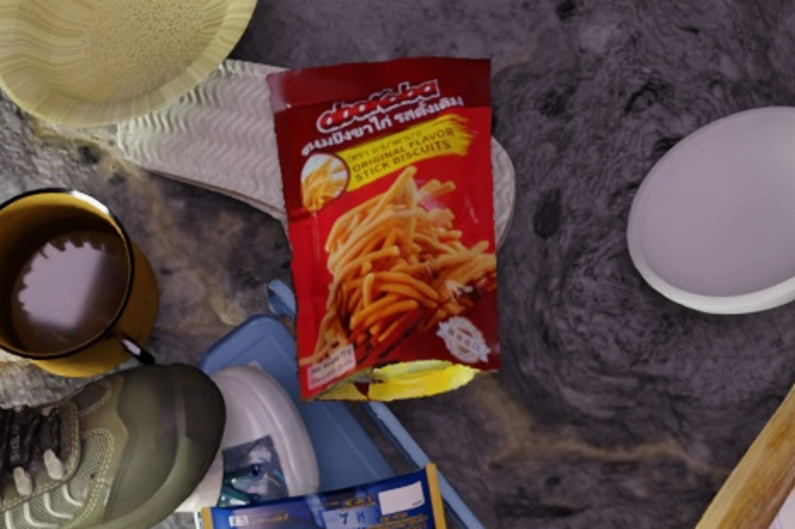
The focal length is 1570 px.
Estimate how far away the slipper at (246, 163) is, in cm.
97.6
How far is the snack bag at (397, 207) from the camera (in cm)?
90.9
